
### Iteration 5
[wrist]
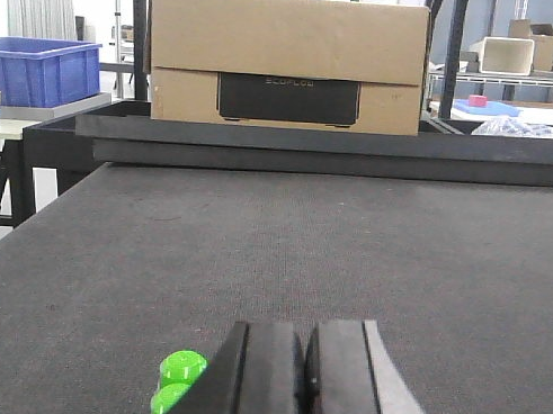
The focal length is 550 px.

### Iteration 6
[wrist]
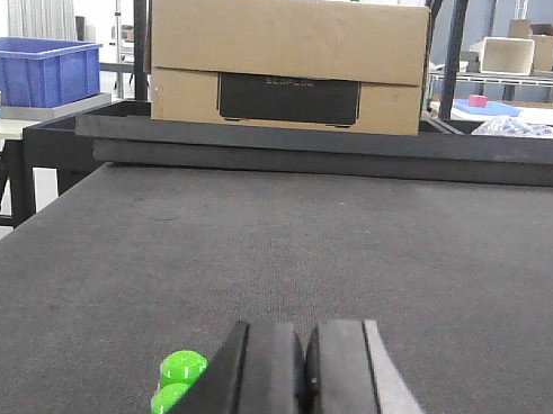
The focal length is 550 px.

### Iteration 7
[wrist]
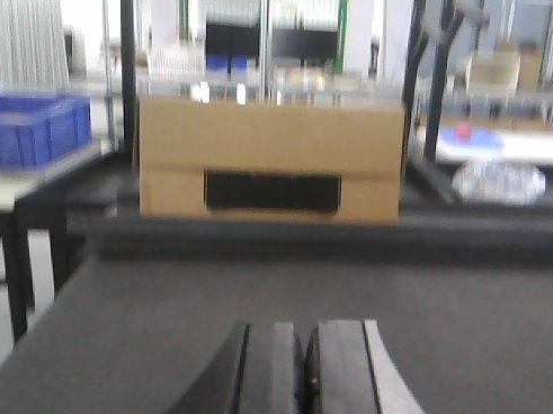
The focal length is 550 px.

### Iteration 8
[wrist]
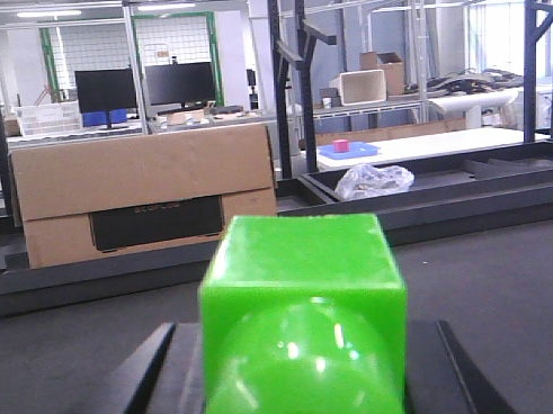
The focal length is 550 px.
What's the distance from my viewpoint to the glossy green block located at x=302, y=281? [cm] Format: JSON {"estimate_cm": 8.9}
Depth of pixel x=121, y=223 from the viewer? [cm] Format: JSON {"estimate_cm": 101.4}
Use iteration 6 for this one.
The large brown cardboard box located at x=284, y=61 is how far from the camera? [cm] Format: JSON {"estimate_cm": 90.9}
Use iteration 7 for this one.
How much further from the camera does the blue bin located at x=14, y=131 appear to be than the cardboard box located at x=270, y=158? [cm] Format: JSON {"estimate_cm": 49.2}
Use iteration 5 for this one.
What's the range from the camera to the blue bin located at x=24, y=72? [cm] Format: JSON {"estimate_cm": 141.2}
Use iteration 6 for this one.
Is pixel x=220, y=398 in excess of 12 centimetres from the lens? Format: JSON {"estimate": false}
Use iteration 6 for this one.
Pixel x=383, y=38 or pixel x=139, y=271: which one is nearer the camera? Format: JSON {"estimate": "pixel x=139, y=271"}
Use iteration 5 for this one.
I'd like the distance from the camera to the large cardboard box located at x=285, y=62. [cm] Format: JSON {"estimate_cm": 90.8}
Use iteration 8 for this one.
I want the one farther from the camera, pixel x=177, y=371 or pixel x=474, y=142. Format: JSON {"estimate": "pixel x=474, y=142"}
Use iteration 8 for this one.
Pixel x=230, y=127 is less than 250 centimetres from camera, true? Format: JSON {"estimate": true}
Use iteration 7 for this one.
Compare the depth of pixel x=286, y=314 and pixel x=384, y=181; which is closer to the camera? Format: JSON {"estimate": "pixel x=286, y=314"}
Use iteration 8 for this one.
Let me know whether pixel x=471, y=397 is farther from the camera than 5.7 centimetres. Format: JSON {"estimate": true}
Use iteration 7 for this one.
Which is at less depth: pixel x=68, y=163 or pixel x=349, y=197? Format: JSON {"estimate": "pixel x=349, y=197"}
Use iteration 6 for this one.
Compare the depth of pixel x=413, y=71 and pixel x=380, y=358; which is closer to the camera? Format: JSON {"estimate": "pixel x=380, y=358"}
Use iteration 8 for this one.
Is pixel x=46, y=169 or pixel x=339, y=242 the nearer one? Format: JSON {"estimate": "pixel x=339, y=242"}
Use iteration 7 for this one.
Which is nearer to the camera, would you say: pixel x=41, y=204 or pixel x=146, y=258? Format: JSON {"estimate": "pixel x=146, y=258"}
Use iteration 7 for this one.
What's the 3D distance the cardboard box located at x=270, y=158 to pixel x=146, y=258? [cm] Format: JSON {"estimate_cm": 27.4}
